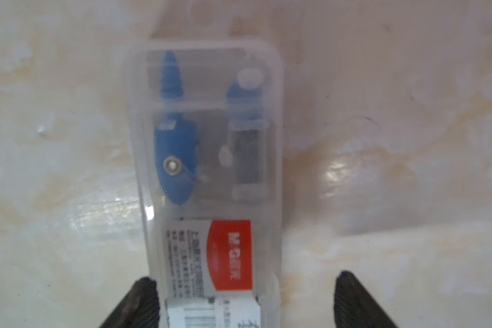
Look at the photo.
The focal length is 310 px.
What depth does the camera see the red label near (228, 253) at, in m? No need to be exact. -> Approx. 0.09 metres
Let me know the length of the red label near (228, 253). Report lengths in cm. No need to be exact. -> Approx. 2 centimetres
